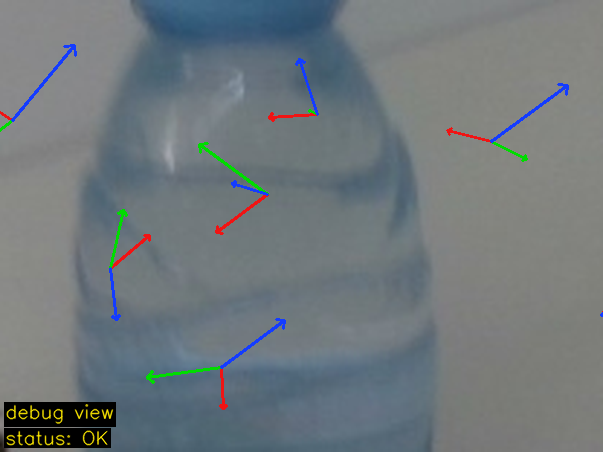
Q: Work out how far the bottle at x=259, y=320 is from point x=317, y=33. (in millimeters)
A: 47
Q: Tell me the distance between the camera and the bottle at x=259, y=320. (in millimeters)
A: 210
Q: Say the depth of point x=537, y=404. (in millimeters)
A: 341
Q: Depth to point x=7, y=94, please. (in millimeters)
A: 430
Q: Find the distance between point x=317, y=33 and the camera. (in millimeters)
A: 199
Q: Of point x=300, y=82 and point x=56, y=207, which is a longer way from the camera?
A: point x=56, y=207
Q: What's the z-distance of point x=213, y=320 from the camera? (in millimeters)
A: 208
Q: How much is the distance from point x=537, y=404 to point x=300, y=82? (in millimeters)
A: 170
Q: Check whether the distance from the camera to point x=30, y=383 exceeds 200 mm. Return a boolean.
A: True
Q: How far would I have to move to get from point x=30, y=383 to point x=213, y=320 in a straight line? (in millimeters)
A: 157
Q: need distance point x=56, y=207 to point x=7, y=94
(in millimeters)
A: 43
